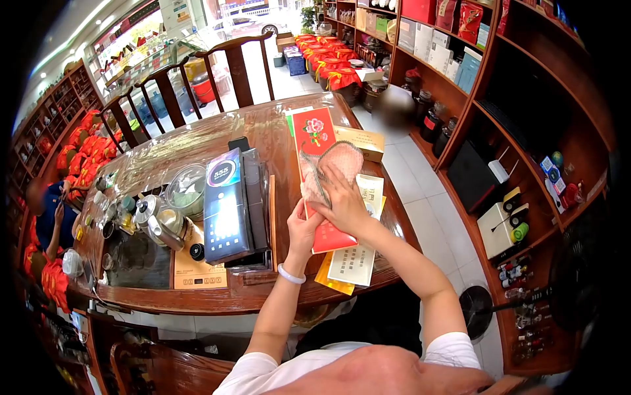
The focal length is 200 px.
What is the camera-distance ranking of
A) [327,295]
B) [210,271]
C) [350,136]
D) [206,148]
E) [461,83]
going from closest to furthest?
1. [327,295]
2. [210,271]
3. [350,136]
4. [206,148]
5. [461,83]

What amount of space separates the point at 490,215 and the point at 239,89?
1810mm

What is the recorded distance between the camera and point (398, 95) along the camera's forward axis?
4.932 ft

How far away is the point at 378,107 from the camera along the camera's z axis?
1.68 meters

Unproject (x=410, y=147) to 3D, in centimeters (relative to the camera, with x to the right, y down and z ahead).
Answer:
(82.2, -42.6, 154.7)

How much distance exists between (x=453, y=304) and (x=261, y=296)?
1.359ft

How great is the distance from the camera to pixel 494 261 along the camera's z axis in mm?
893

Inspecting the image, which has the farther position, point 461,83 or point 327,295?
point 461,83

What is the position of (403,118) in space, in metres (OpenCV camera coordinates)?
(0.794, -0.697, 1.564)

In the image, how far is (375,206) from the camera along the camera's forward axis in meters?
0.45

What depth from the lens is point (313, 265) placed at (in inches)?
18.09

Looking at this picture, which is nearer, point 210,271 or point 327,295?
point 327,295

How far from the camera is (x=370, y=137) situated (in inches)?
24.02

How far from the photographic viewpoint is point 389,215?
526 millimetres

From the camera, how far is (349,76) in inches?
61.73

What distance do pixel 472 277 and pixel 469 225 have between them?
1.193ft

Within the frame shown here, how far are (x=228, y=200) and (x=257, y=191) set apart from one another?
0.07 m

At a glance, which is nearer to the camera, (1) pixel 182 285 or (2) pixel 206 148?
(1) pixel 182 285

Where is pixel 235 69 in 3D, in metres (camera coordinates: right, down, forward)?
(-0.490, -0.792, 1.002)

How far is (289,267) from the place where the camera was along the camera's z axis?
378 mm

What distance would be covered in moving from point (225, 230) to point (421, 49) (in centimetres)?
168.2

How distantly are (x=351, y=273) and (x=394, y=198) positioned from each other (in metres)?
0.29

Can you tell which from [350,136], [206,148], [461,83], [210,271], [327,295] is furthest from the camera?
[461,83]
